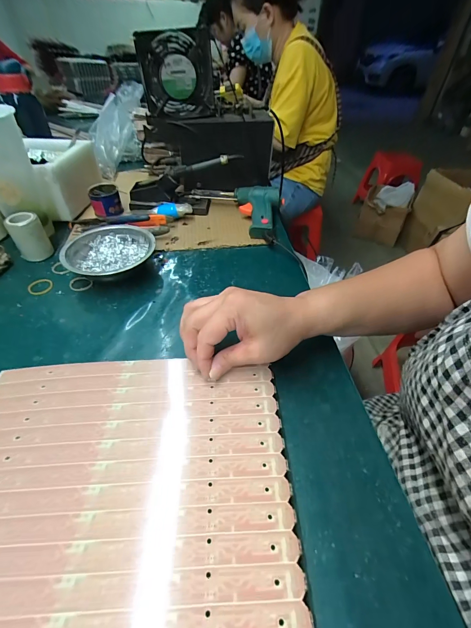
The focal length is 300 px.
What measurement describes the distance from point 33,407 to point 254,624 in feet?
0.804

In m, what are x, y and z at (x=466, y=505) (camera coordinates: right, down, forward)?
(0.126, 0.104, 0.161)

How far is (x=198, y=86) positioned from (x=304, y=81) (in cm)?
70.3

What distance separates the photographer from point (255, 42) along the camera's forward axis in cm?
96.9

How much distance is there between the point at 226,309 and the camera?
26.0 cm

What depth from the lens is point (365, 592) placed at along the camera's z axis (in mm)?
194

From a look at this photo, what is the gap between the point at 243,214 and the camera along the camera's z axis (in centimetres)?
56.1

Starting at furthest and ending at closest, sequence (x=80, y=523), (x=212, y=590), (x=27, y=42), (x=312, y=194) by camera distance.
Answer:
(x=27, y=42) > (x=312, y=194) > (x=80, y=523) > (x=212, y=590)

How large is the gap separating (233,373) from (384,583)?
0.186 metres

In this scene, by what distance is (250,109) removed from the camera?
57.6 centimetres

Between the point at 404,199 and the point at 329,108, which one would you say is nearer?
the point at 329,108

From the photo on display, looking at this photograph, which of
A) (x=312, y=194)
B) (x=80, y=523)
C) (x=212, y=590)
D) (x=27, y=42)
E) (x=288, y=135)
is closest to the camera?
(x=212, y=590)

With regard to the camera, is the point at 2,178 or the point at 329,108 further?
the point at 329,108

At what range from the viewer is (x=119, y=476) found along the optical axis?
22.9 centimetres

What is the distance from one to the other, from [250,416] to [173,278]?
0.249 meters

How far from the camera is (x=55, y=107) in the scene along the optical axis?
1.129 m

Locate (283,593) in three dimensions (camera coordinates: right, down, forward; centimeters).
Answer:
(2.9, 17.1, 18.0)

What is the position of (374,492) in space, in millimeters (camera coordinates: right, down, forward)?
(110, 142, 235)

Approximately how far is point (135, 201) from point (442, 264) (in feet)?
1.669

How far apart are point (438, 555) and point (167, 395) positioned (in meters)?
0.237

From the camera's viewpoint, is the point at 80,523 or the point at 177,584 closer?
the point at 177,584

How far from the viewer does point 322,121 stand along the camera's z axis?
1.109 metres

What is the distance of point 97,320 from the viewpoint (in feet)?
1.232
